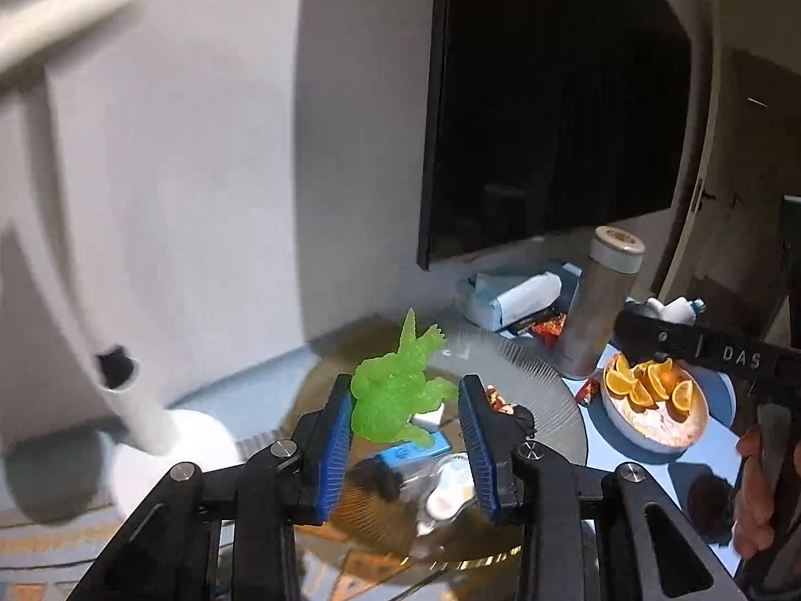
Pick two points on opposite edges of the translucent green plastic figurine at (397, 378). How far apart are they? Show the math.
Real size ≈ 3.3 cm
Opposite edges: (364, 361), (440, 402)
Size in pixels = sqrt((440 - 364)^2 + (402 - 361)^2) = 86 px
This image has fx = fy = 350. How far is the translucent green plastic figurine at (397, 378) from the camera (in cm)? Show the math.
Distance = focal length * real size / size in pixels = 350 * 3.3 / 86 = 13.4 cm
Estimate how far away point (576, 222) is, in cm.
45.0
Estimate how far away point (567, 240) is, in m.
0.632
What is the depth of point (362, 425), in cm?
11.6
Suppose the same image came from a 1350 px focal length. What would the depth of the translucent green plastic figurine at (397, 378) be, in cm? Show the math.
Distance = focal length * real size / size in pixels = 1350 * 3.3 / 86 = 51.8 cm
